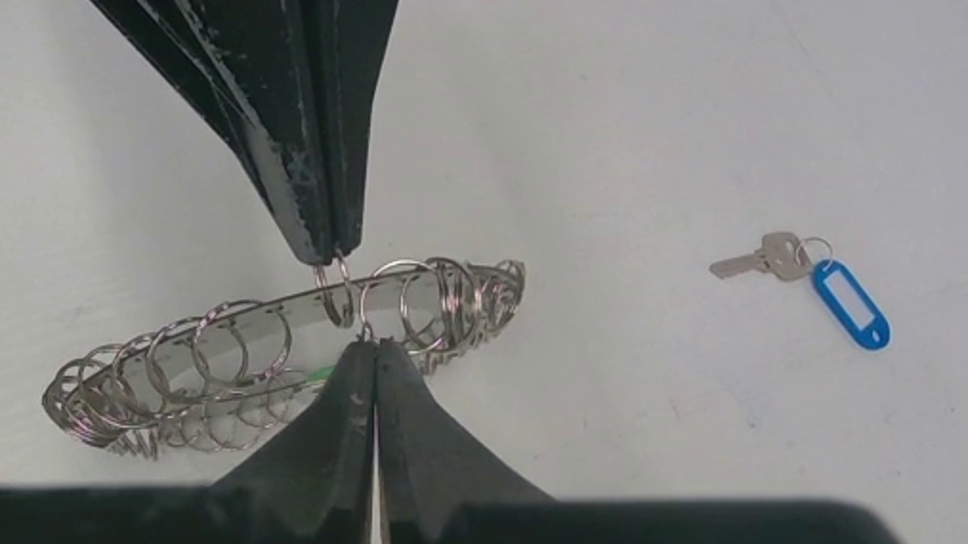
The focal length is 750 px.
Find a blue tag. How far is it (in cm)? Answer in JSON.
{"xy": [844, 294], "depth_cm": 35.6}
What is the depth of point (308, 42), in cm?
11.7
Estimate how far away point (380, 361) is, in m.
0.133
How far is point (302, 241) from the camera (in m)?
0.151
